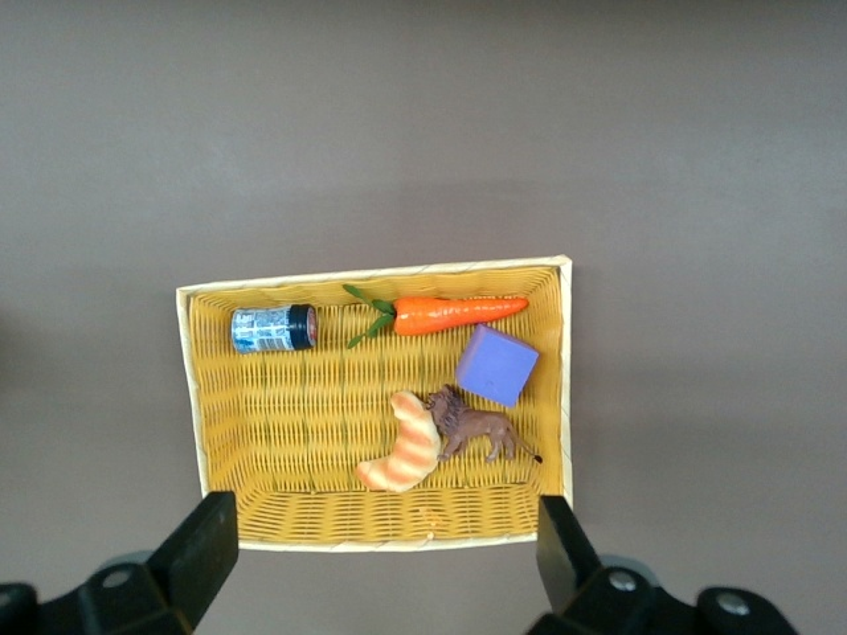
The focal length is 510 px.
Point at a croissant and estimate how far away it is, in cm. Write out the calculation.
Location: (395, 472)
Edge pixels: (385, 490), (424, 409)
Apparent span = √((424 − 385)² + (490 − 409)²) = 90 px
Real span ≈ 10.1 cm
Depth = focal length × real span ÷ apparent span = 510 × 10.1 ÷ 90 = 57.2 cm
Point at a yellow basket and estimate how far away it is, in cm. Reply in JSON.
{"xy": [286, 422], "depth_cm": 58.1}
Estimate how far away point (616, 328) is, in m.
0.56
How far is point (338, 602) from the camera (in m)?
0.61
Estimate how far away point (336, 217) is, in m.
0.55
